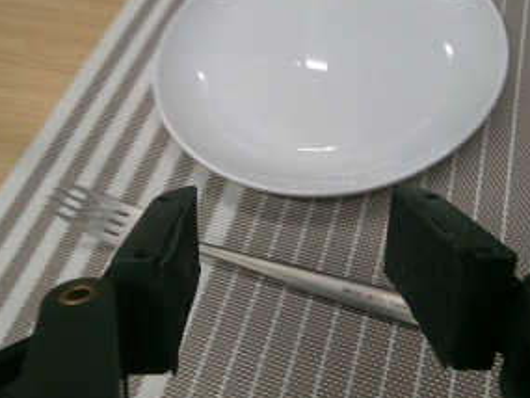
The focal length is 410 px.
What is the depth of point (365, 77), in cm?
23.9
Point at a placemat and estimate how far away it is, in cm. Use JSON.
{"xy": [283, 350], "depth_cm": 17.8}
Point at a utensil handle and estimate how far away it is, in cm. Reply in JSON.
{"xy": [365, 296], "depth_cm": 17.9}
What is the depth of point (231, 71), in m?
0.26
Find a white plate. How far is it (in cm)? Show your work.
Location: (330, 73)
Opposite edges: (155, 80), (503, 80)
Apparent size = 503 - 155 = 348 px
Physical size ≈ 19.0 cm
Distance = focal length · physical size / apparent size = 410 · 19.0 / 348 = 22.4 cm
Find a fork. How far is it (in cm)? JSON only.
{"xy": [99, 214], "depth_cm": 22.7}
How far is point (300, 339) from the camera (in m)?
0.18
